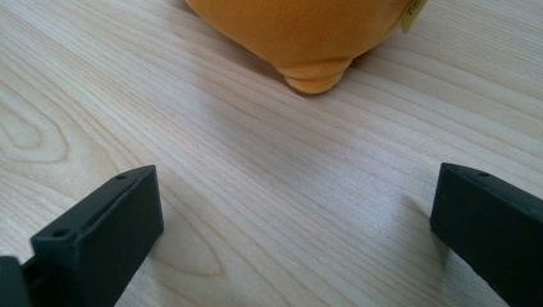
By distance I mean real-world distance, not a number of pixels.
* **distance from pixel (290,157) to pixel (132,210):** 0.060 m
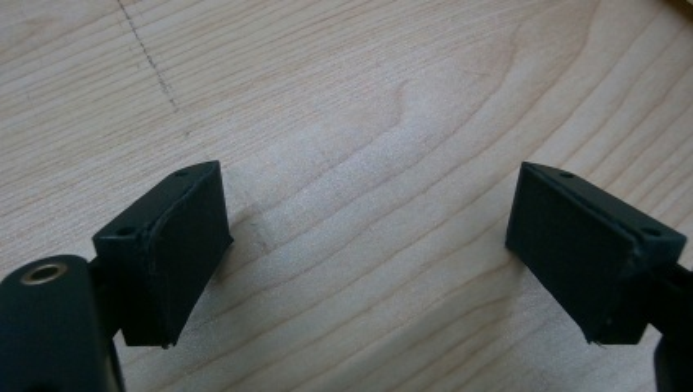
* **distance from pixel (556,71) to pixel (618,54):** 0.027 m
